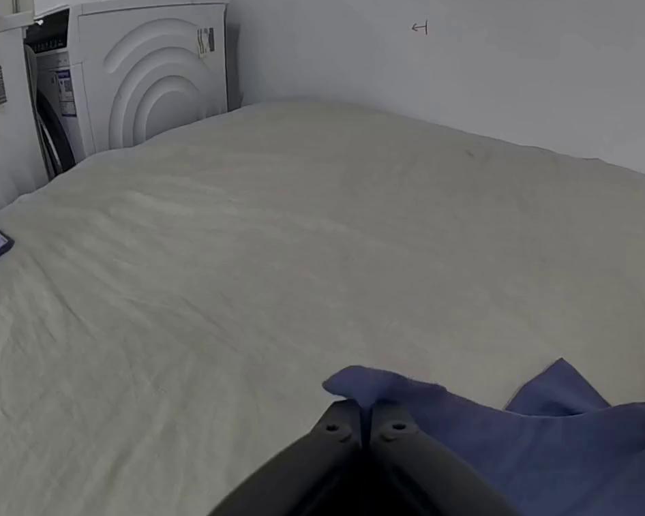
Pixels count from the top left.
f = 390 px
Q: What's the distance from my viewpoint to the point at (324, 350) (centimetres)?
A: 32.7
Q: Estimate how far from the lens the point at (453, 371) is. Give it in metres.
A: 0.303
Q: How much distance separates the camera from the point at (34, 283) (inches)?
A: 14.9
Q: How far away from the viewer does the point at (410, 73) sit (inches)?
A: 40.1
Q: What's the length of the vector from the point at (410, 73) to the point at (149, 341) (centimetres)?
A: 100.9
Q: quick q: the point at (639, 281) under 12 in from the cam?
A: no
